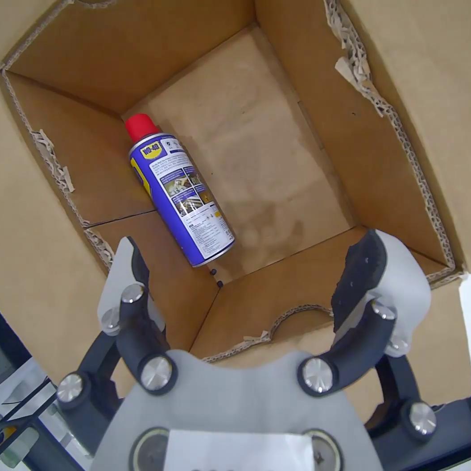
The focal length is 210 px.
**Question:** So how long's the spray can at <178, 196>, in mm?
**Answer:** 195 mm.

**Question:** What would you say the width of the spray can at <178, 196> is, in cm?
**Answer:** 6.3 cm.

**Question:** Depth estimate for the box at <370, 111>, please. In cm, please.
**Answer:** 13.3 cm.

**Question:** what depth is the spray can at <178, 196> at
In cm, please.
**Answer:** 23.9 cm.

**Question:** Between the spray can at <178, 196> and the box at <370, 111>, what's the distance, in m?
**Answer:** 0.195 m.

